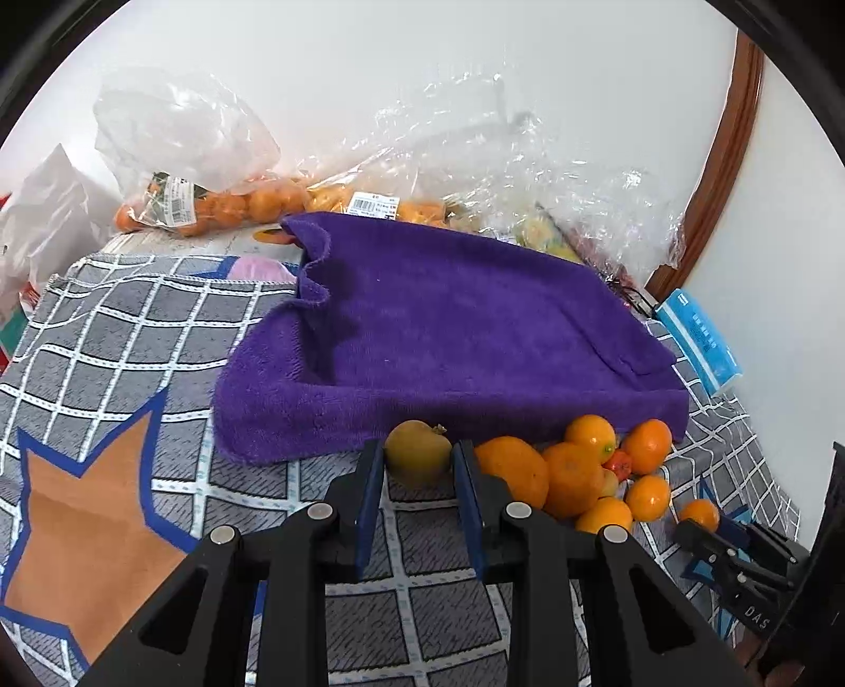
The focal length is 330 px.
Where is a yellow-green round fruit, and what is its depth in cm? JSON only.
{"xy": [417, 454], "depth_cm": 11.4}
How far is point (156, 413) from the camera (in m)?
0.127
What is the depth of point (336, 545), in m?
0.066
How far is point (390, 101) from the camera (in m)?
0.300
